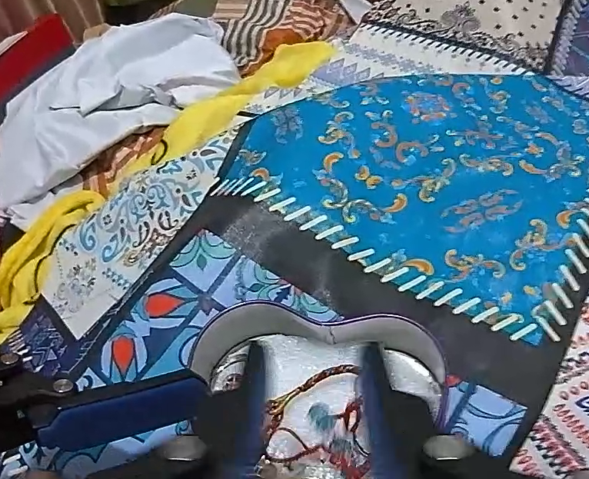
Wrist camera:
the point at (184, 356) or the point at (391, 197) farther away: point at (391, 197)
the point at (569, 9) or the point at (241, 143) farther away: point at (569, 9)
the point at (395, 101) or the point at (213, 477) farther away: point at (395, 101)
the point at (520, 374) distance from viewpoint (metres): 0.18
straight-line distance the point at (395, 101) to the point at (391, 197) (metres): 0.08
distance the point at (184, 356) to the point at (213, 477) (metres): 0.15
